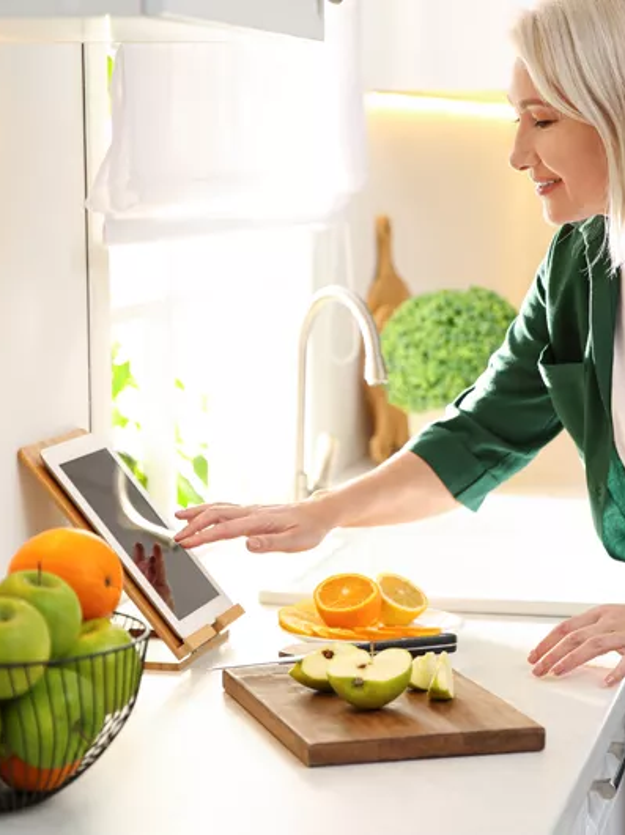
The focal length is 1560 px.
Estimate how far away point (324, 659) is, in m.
1.465
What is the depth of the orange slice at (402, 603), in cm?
179.0
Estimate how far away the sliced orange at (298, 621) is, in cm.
178.6
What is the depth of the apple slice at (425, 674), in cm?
147.5
